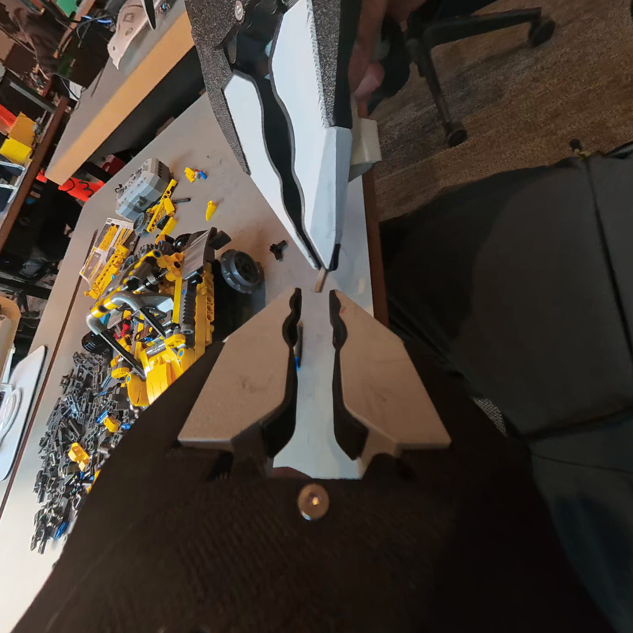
Input: The surface at (108, 259) vs the surface at (341, 49): how much deeper into the scene is the first in mm?
Output: about 363 millimetres
Input: Tell me the distance from the viewpoint to the surface at (557, 332). Report lengths in mm.
Output: about 195 millimetres
Input: As seen in the photo, which lies farther from the camera: the surface at (14, 299) or the surface at (86, 431)?
Output: the surface at (14, 299)
Input: in the picture how much farther away the surface at (616, 250) is than the surface at (442, 417)
Report lengths in mm.
Output: about 114 millimetres
